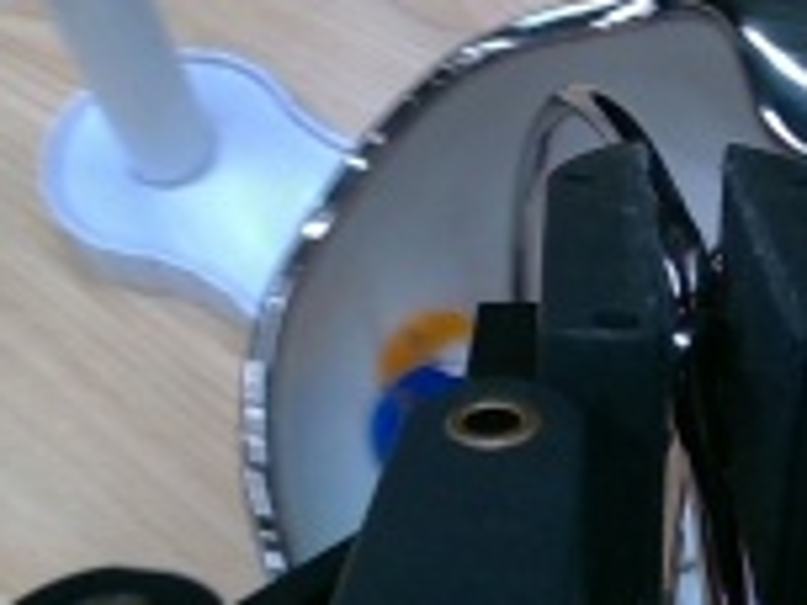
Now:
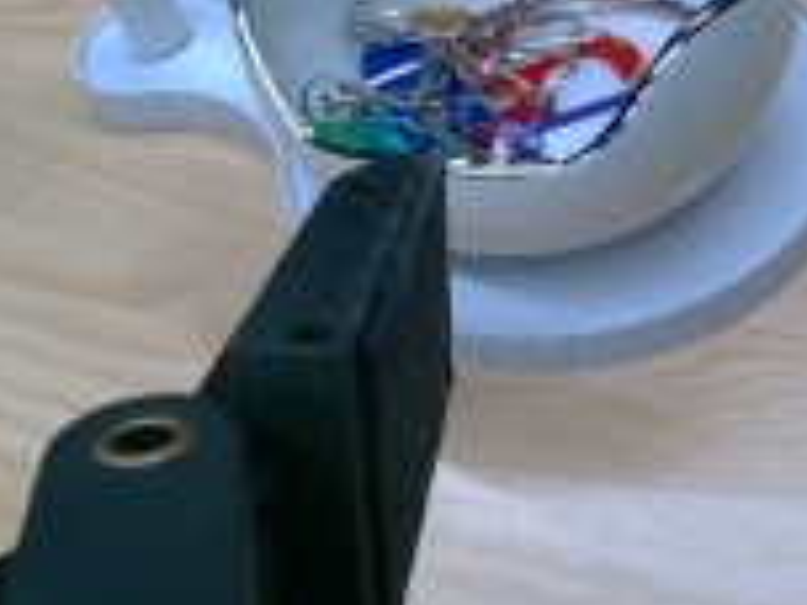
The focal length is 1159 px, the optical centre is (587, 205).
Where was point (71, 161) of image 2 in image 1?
[17, 315]
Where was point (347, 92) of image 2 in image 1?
hidden
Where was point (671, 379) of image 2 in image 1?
out of view
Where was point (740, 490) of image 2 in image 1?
out of view
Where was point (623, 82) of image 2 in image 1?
out of view
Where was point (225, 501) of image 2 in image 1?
on the gripper
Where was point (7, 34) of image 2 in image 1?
out of view
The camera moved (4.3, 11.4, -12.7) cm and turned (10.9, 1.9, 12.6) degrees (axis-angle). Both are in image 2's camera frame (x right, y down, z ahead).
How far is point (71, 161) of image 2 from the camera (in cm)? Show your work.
Match in image 1: (17, 315)
Lens distortion: small
Corrected for the turn = (17, 315) rotated by (-10.9, -1.9, -12.6) degrees = (5, 684)
Disparity in y = 684 - 161 = 523 px
Pixels from centre = 684 - 205 = 479 px
Depth = (focal length * move down - pixels from centre * move ahead) / disparity = (1159 * 11.4 - 479 * (-12.7)) / 523 = (13212.6 - (-6083.3)) / 523 = 19295.9 / 523 = 36.9 cm
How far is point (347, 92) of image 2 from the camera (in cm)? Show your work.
Match in image 1: hidden, so can't triangulate
Depth ≈ 29.9 cm
